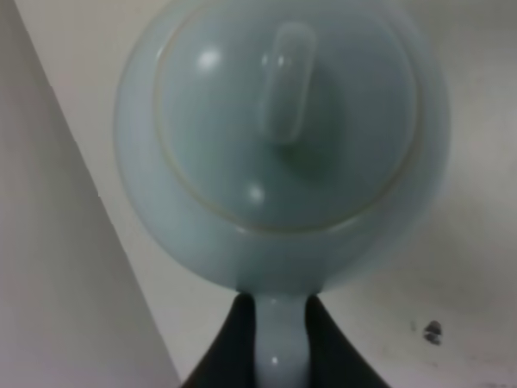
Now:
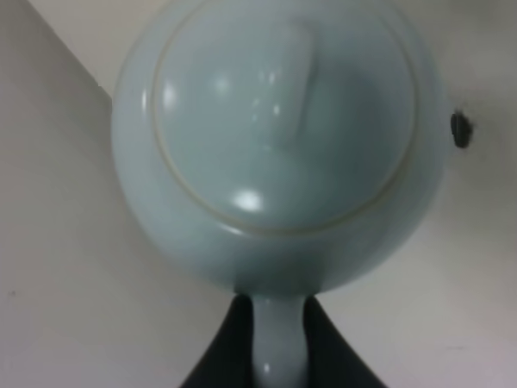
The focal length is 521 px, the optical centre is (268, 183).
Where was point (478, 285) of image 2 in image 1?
[335, 303]
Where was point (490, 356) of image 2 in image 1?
hidden
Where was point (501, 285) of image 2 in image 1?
[354, 307]
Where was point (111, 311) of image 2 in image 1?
out of view
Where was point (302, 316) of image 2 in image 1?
on the gripper
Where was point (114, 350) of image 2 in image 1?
out of view
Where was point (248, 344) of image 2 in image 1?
on the gripper
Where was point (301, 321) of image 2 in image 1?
on the gripper
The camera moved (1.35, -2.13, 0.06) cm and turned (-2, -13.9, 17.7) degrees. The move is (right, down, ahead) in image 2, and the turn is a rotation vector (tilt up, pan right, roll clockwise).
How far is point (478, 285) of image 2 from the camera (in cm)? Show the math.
Match in image 1: (335, 303)
Lens distortion: small
Without the rotation = (335, 303) rotated by (2, 13.9, -17.7) degrees = (501, 244)
Parallax in y = 244 - 285 = -41 px
Pixels from centre = 244 - 183 = 61 px
Depth = (focal length * move down - pixels from centre * move ahead) / parallax = (521 * (-2.13) - 61 * 0.06) / (-41) = (-1109.73 - 3.66) / (-41) = -1113.39 / (-41) = 27.2 cm
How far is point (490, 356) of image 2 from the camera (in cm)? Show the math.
Match in image 1: hidden, so can't triangulate
Depth ≈ 30.0 cm
